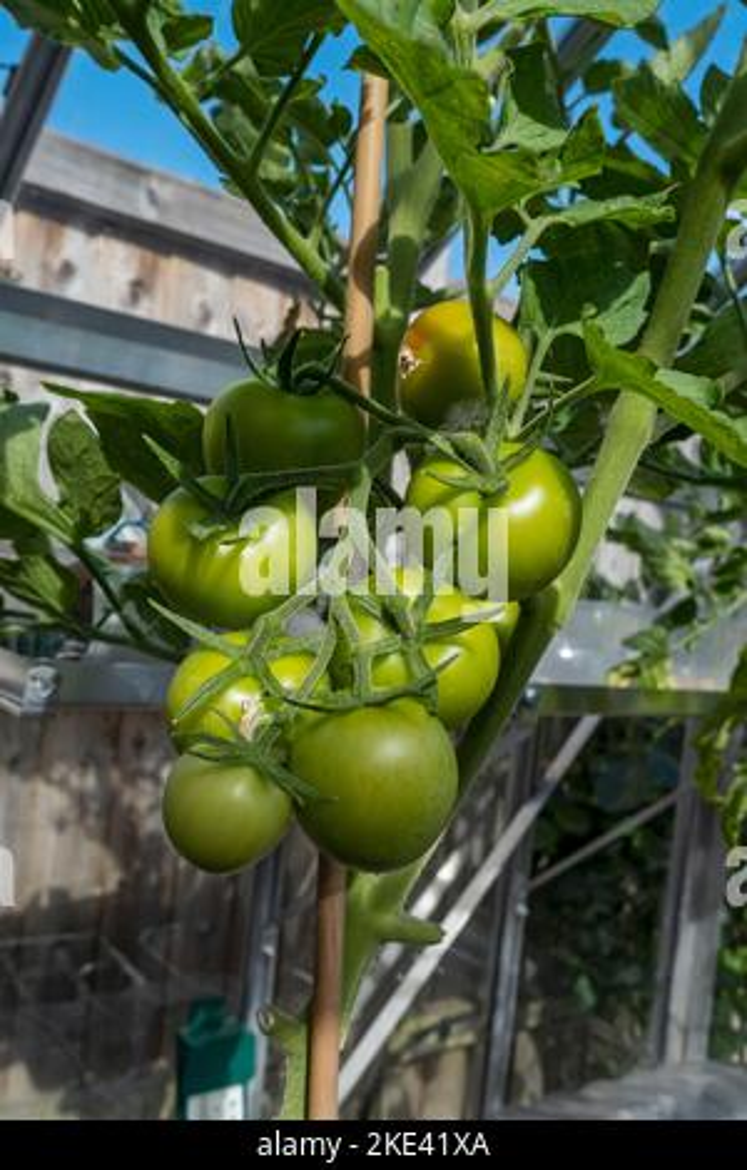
Of the unripe tomato fruit at (x=526, y=514) and the green leaf at (x=135, y=431), the camera is farther from the green leaf.
Tip to tip, the tomato cluster measures about 222 mm.
The unripe tomato fruit at (x=526, y=514) measures 66 mm across.
Of the plant support cane and the green tomato at (x=377, y=782), the more distant from the viewpoint is the plant support cane.
The width of the tomato cluster is 136 mm.
Edge to edge, the green tomato at (x=377, y=782) spans 57 mm.
